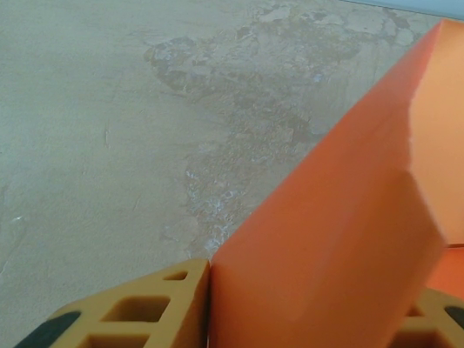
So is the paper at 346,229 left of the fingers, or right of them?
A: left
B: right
B: right
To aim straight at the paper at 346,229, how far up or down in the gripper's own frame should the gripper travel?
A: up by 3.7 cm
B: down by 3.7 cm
A: up by 3.7 cm
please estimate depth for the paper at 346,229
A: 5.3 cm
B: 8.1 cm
A: 5.3 cm
